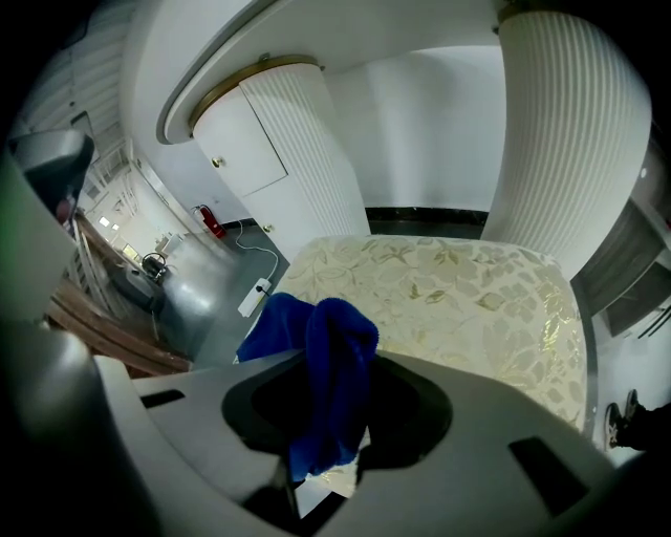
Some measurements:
Query: Length of the straight line joining the spot at (472, 217) and the spot at (197, 234), in centimeters? Tell me briefly.
Result: Approximately 348.1 centimeters.
Query: What's the camera's distance to the cloth located at (321, 361), in centimeters? Tell me briefly.
Result: Close to 8.3 centimeters.
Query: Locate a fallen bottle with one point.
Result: I don't see the fallen bottle anywhere in the frame.
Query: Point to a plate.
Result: This photo doesn't show any plate.
